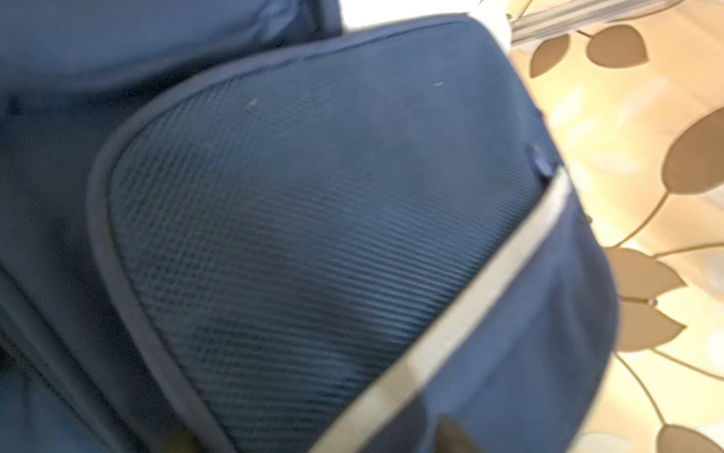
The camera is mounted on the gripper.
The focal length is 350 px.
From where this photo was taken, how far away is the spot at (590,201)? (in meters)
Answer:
0.634 m
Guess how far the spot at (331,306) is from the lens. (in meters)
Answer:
0.099 m
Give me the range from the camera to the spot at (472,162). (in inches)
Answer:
6.0 in
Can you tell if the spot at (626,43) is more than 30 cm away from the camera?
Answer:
yes
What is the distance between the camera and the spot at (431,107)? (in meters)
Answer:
0.146 m
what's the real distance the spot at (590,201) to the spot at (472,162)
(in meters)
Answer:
0.584 m
